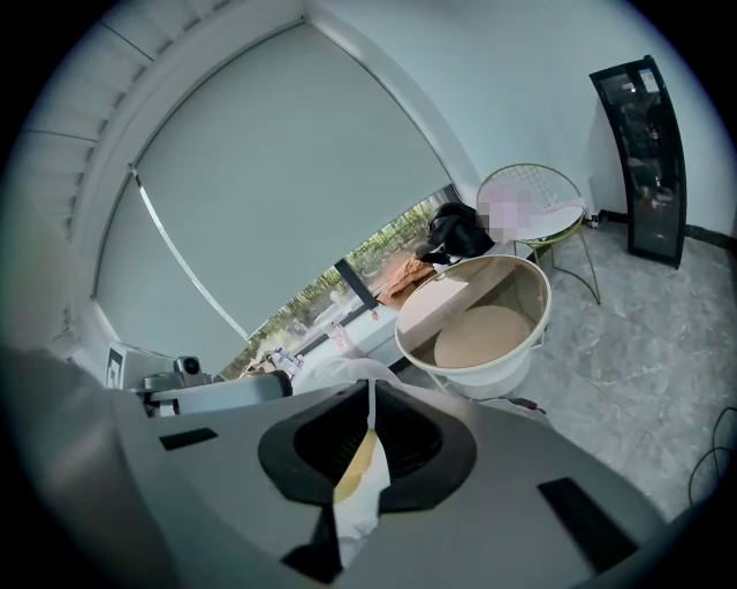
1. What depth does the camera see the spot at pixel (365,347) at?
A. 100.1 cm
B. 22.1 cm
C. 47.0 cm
A. 100.1 cm
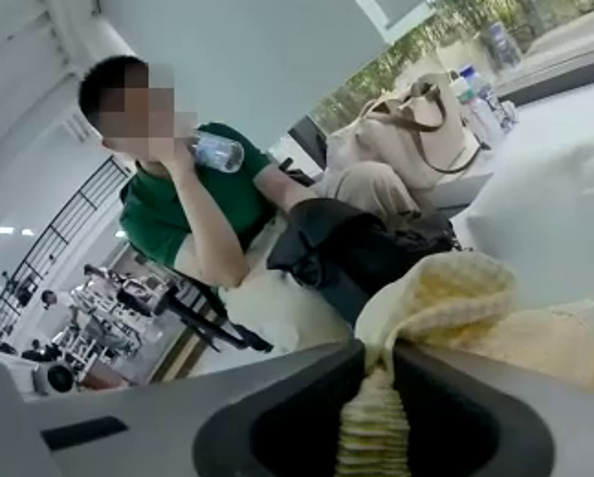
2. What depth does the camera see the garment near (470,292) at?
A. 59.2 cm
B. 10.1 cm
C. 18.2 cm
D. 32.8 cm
B. 10.1 cm
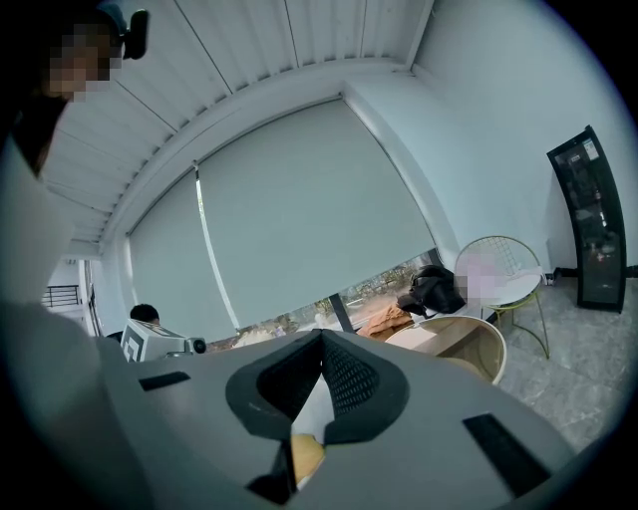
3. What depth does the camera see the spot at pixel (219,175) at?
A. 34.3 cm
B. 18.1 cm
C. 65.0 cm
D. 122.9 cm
D. 122.9 cm
